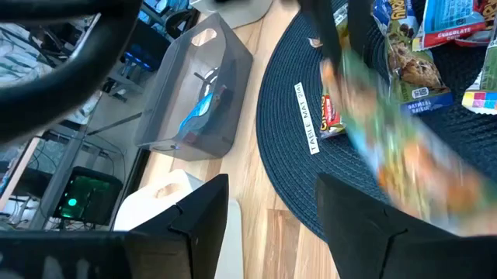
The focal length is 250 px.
State whether the white strip at (299, 90) appears left or right of the gripper.
Answer: Confirmed: right.
image from the wrist: is it up or down to get on the white strip at (299, 90)
Answer: Needs to go up.
How far ahead of your fingertips is the white strip at (299, 90), counting only the way the gripper faces?
Answer: Estimated 8.2 inches.
